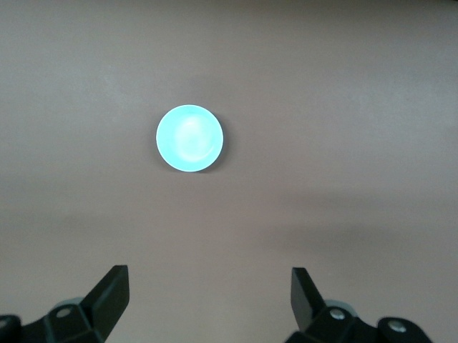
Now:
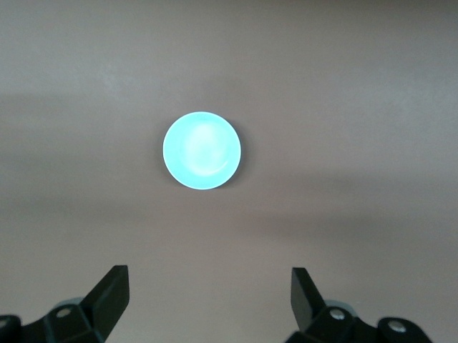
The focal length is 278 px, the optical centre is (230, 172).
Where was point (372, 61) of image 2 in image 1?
[333, 63]
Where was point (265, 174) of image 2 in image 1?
[245, 159]
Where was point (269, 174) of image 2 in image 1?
[249, 160]
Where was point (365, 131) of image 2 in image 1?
[329, 122]
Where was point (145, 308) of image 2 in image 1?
[139, 284]
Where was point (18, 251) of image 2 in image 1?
[23, 233]
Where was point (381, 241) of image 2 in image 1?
[347, 217]
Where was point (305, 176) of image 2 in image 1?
[279, 161]
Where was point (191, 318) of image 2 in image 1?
[181, 292]
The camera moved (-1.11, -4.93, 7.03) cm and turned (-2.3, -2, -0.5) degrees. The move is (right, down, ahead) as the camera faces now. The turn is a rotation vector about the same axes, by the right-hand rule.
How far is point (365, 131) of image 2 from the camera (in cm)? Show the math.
In image 1: (329, 122)
Lens distortion: small
Without the rotation = (329, 122) rotated by (2.3, 2, 0.5) degrees = (341, 111)
Shift in x = 341 − 365 = -24 px
Pixels from centre = 341 − 230 = 111 px
Depth = (focal length × move right − pixels from centre × move ahead) / shift = (278 × (-1.11) − 111 × 7.03) / (-24) = (-308.58 − 780.33) / (-24) = -1088.91 / (-24) = 45.4 cm
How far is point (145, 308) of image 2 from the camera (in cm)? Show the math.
In image 1: (139, 284)
Lens distortion: small
Without the rotation = (139, 284) rotated by (2.3, 2, 0.5) degrees = (150, 269)
Shift in y = 269 − 308 = -39 px
Pixels from centre = 269 − 172 = 97 px
Depth = (focal length × move down − pixels from centre × move ahead) / shift = (278 × (-4.93) − 97 × 7.03) / (-39) = (-1370.54 − 681.91) / (-39) = -2052.45 / (-39) = 52.6 cm
